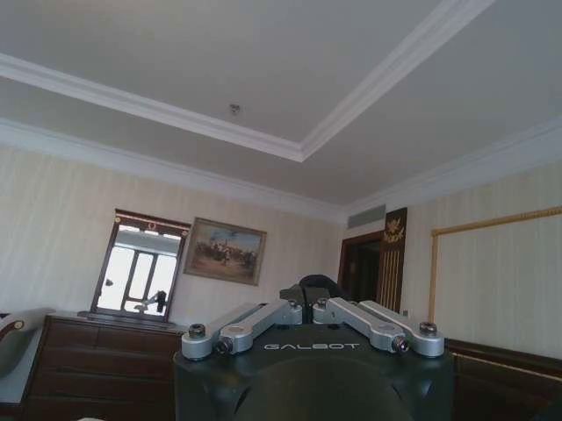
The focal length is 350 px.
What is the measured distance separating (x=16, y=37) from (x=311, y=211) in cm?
293.1

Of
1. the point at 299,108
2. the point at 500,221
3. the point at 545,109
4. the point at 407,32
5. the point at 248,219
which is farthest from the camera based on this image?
the point at 248,219

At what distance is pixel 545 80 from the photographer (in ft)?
5.42

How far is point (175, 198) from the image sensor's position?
3516 millimetres

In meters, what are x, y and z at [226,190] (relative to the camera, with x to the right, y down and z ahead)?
(-0.595, -0.247, 3.715)

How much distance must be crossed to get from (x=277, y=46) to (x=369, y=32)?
0.49 meters

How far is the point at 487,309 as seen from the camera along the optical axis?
2.09 meters

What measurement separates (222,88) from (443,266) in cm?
200.5

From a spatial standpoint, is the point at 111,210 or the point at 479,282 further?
the point at 111,210

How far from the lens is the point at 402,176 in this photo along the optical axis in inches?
118.81

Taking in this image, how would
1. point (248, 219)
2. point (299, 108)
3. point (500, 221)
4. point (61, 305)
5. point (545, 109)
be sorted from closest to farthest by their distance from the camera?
point (545, 109) → point (500, 221) → point (299, 108) → point (61, 305) → point (248, 219)

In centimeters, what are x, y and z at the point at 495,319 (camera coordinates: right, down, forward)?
(125.6, 62.6, 202.1)

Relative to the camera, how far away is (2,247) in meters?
2.94

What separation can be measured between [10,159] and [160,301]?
1.85 meters

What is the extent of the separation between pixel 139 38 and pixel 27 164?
1968mm

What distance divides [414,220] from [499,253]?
2.824ft

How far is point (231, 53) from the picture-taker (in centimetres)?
198.6

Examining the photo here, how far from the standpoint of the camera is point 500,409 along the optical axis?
184.5 centimetres

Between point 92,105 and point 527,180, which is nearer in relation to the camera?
point 527,180

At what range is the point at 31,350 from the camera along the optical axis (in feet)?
9.22

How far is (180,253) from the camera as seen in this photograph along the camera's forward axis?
11.181 feet

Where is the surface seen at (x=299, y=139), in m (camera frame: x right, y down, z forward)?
(0.136, -0.622, 2.876)
